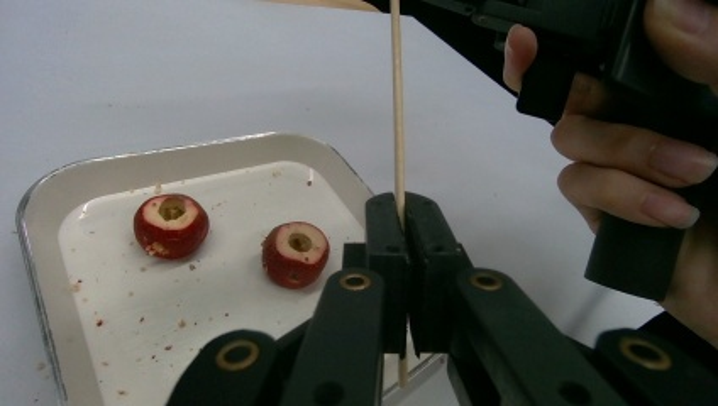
Query: Depth ordering question: the surface at (210, 388) in front of the surface at (193, 170) relative to the camera? (Y/N)
Result: Y
Query: In this photo, does the white tray at (53, 180) lie less than 10 in from the point the shot was taken from? (Y/N)
Result: Y
Query: Camera distance of the surface at (441, 369)? I need it in inches. Just the number.
Result: 6.7
Query: i need the depth for the surface at (99, 58)
I need it in inches. Just the number.
Result: 9.6
Query: What is the depth value of the surface at (563, 249)? I need it in inches. Just the number.
Result: 10.6
Query: Is the surface at (77, 60) further back in the scene than the surface at (248, 376)? (Y/N)
Result: Y
